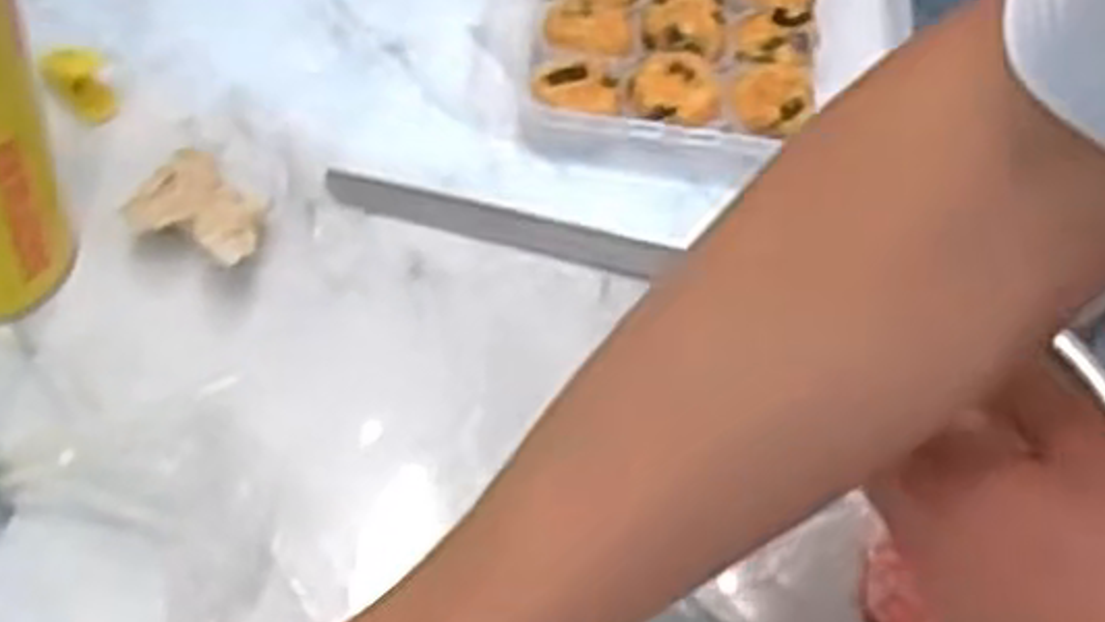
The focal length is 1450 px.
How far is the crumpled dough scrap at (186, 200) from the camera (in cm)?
73.5
